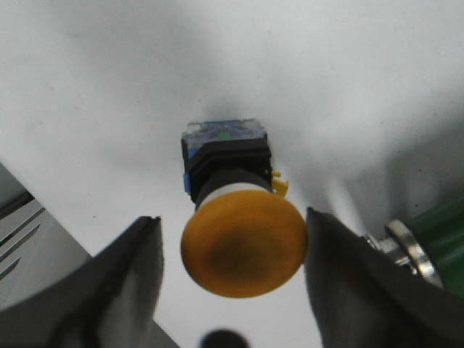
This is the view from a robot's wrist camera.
For a two-finger grasp, how wide is the yellow button at pixel 243,246 (inches)? Answer in JSON.
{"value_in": 1.5}
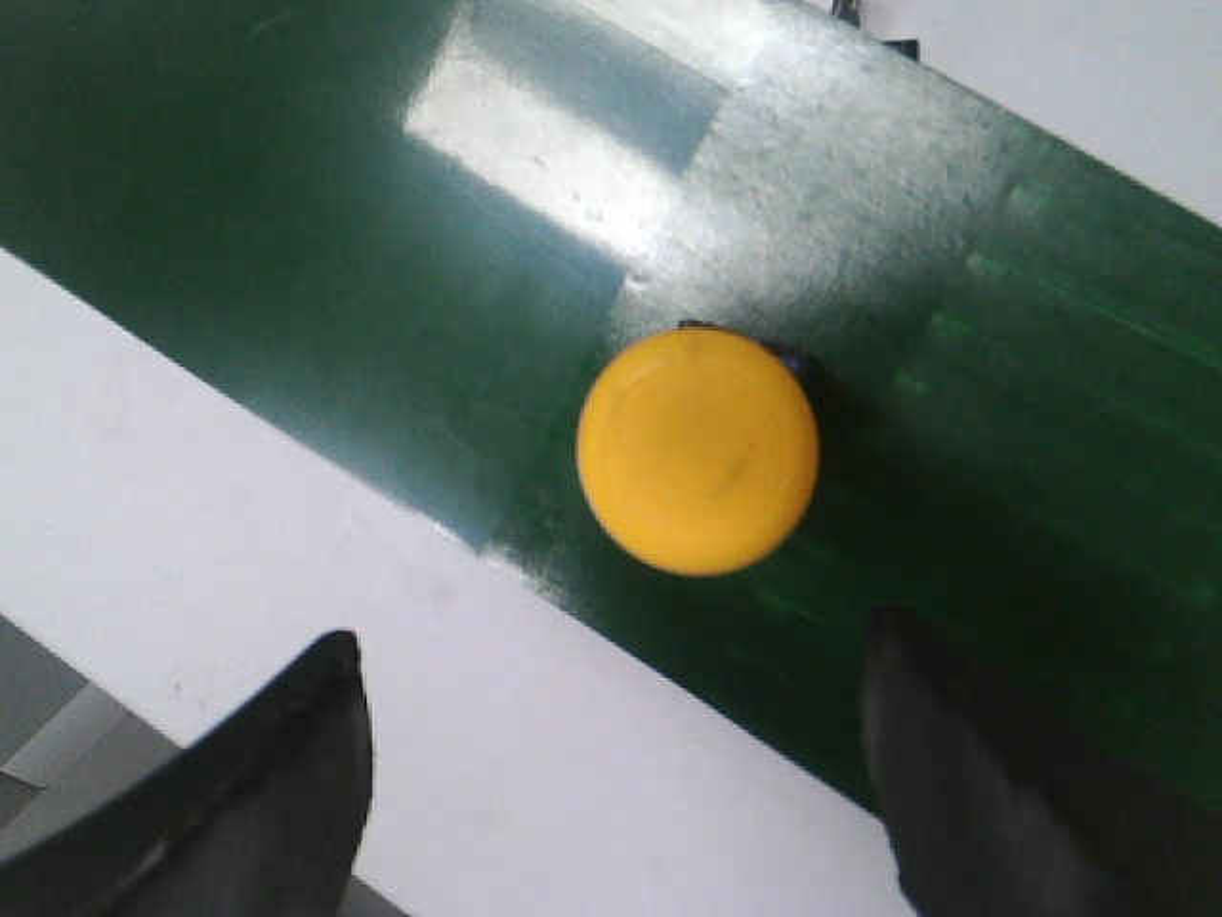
For a two-finger grasp, how wide is the yellow mushroom-head push button (inches)? Answer in JSON.
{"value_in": 1.5}
